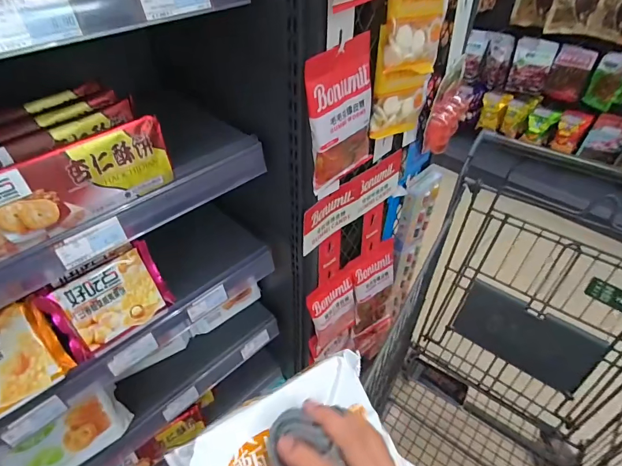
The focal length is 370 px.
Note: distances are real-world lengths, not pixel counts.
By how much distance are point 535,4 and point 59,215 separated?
2174 mm

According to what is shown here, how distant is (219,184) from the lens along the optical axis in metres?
0.525

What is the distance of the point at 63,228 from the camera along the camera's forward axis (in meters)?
0.391

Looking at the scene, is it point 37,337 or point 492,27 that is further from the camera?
point 492,27

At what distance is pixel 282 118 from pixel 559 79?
1908 millimetres

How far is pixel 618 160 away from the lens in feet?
6.309

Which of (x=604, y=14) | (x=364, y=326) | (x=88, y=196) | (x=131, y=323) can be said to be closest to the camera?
(x=88, y=196)

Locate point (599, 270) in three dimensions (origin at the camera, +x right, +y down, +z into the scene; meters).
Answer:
(0.544, 0.071, 0.742)

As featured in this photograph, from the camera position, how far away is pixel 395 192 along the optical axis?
0.788 meters

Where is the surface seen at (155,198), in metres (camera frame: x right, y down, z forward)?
(-0.201, -0.044, 0.460)

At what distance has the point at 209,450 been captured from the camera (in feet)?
0.926

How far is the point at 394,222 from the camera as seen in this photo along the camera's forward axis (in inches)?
33.82

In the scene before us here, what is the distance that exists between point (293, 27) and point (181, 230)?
435 mm

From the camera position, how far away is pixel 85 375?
19.92 inches

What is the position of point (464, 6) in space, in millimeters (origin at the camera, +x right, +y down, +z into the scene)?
(239, -356, 599)

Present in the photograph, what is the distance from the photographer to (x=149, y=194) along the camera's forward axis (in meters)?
0.451

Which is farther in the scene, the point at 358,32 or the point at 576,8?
the point at 576,8

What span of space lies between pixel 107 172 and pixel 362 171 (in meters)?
0.415

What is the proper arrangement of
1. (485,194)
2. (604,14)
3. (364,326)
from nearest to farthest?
(485,194) < (364,326) < (604,14)

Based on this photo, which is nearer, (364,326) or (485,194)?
(485,194)

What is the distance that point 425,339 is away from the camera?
0.995 metres

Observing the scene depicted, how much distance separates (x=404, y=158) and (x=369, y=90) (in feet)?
0.807
